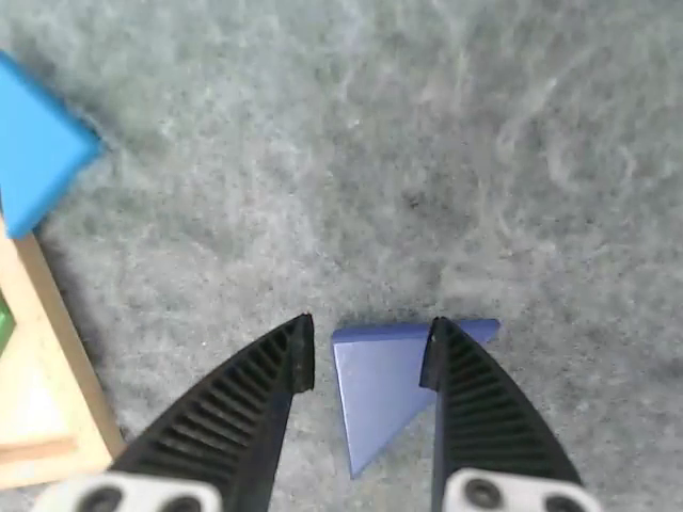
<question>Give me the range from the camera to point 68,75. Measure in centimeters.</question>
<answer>12.9 cm</answer>
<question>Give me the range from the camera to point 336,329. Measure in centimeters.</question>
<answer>14.6 cm</answer>
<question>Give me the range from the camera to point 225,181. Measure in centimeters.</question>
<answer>13.5 cm</answer>
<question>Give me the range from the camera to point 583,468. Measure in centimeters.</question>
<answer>15.4 cm</answer>
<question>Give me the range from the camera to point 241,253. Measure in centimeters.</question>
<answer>14.1 cm</answer>
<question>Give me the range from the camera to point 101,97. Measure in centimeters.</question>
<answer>13.0 cm</answer>
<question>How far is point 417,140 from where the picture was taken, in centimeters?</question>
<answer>12.9 cm</answer>
